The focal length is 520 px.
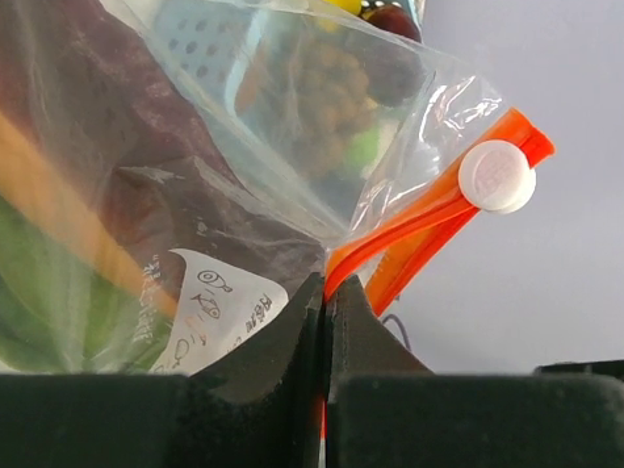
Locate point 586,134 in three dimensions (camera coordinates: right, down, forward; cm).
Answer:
(40.0, -14.4, 71.2)

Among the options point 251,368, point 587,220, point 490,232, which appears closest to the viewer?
point 251,368

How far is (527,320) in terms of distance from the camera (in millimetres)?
866

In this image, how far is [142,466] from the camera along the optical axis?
0.031 metres

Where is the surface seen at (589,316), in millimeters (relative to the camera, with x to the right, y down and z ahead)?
(453, 135, 808)

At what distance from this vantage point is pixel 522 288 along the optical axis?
0.849 m

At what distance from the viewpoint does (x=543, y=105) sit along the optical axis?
2.389 feet

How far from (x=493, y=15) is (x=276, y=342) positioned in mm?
758

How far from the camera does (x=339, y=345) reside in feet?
0.298

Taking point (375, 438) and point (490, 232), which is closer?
point (375, 438)

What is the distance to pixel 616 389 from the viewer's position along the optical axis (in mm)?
32

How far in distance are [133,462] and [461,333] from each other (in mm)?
971

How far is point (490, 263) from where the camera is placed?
2.829ft

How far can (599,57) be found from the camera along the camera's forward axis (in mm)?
669

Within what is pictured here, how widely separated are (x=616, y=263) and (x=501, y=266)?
0.584ft

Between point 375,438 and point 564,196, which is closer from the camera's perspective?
point 375,438
